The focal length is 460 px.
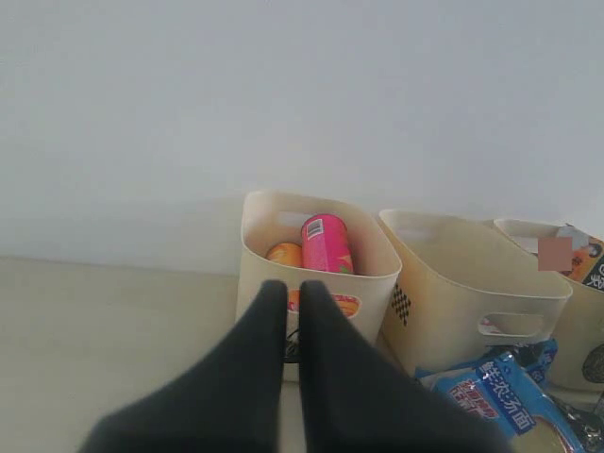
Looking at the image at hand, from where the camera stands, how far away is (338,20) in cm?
58.3

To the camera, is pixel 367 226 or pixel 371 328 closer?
pixel 371 328

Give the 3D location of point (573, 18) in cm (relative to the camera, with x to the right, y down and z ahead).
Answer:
(35.8, -24.5, 61.5)

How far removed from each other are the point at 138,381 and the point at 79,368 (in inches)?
2.44

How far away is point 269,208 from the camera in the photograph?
0.68m

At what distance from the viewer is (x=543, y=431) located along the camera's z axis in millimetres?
421

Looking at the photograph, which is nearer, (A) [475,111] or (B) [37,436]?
(B) [37,436]

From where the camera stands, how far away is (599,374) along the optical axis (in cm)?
57.8

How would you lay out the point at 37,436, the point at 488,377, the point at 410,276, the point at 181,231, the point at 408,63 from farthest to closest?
the point at 181,231 > the point at 408,63 > the point at 410,276 > the point at 488,377 > the point at 37,436

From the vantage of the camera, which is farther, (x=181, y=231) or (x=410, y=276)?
(x=181, y=231)

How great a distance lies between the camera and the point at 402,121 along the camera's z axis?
0.66m

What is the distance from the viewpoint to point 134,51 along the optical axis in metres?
0.58

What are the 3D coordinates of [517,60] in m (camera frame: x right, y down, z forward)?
(0.294, -0.195, 0.633)

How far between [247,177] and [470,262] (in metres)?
0.35

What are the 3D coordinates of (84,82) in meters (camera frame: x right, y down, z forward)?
(-0.271, -0.154, 0.589)

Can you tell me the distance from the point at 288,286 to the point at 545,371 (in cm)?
47.3

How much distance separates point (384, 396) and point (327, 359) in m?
0.01

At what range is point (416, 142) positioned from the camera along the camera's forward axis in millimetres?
672

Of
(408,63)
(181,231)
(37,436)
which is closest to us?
(37,436)

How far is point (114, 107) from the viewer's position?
60.5 centimetres

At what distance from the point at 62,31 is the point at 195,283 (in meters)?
0.37

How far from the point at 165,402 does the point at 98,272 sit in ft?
2.18

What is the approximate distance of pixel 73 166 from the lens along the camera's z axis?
2.062ft
